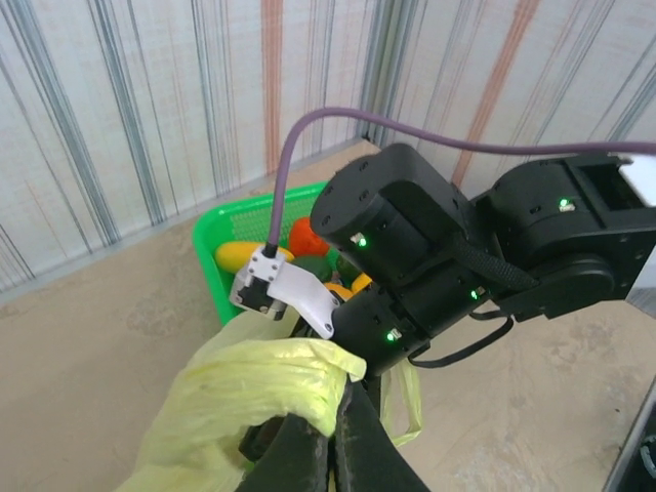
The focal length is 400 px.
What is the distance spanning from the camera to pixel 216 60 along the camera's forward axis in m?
0.64

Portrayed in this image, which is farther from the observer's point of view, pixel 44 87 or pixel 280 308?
pixel 44 87

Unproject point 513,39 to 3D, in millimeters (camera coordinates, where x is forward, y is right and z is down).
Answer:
(696, 333, -359)

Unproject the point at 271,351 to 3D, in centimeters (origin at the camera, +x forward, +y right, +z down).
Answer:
(9.5, -1.3, 2.6)

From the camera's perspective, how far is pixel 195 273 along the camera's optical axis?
64.1 centimetres

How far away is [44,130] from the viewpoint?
523mm

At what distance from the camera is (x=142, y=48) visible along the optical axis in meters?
0.55

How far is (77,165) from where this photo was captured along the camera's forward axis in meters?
0.58

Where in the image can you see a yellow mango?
[241, 253]

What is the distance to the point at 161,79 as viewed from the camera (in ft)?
1.95

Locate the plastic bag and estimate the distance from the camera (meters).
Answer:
(257, 384), 0.089 meters

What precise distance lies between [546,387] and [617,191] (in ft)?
1.44

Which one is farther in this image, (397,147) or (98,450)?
(98,450)

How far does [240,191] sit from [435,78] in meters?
0.47

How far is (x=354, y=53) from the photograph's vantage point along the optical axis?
0.84m

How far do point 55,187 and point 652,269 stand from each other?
0.68 metres

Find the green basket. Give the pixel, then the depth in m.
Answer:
(210, 257), 0.543 m

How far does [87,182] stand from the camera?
604mm

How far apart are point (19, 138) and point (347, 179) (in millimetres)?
501
